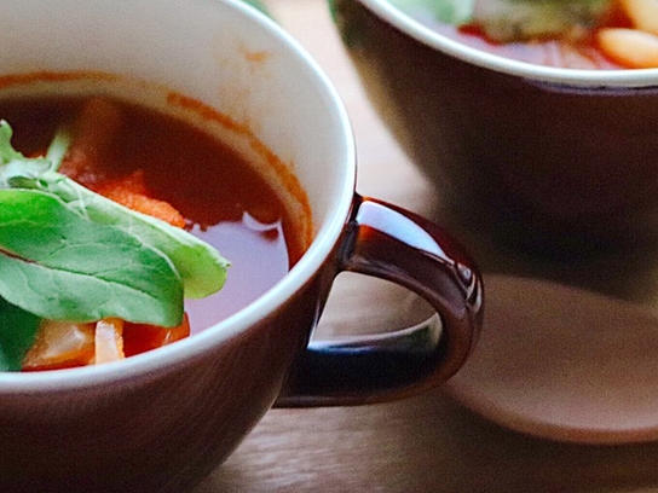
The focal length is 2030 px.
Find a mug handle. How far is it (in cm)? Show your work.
Location: (405, 347)
Endpoints: (345, 402), (439, 228)
Size in pixels = sqrt((439 - 345)^2 + (402 - 228)^2) = 198 px
Real size: about 3.6 cm
Distance from the camera = focal length * real size / size in pixels = 2030 * 3.6 / 198 = 36.9 cm
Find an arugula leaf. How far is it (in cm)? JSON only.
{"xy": [55, 256], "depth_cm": 35.9}
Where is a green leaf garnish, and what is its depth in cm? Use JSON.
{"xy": [35, 260], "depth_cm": 35.8}
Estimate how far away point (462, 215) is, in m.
0.480
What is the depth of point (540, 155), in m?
0.429
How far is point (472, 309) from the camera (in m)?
0.368
